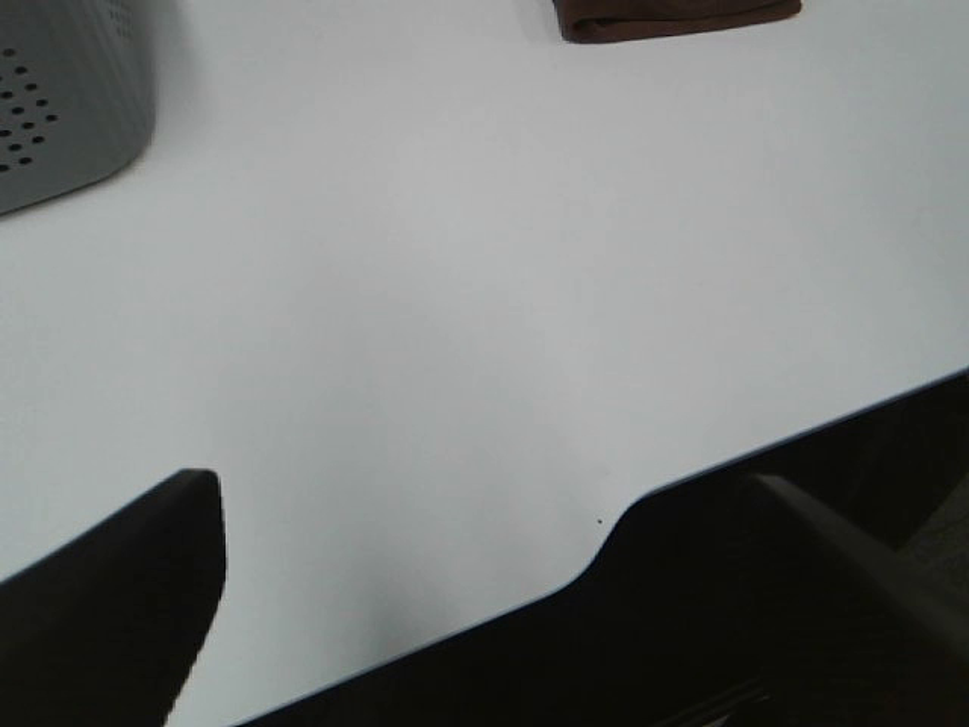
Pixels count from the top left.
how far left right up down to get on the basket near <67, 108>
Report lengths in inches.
left by 7.4, up by 1.8
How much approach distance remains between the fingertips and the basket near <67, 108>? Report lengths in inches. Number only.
10.4
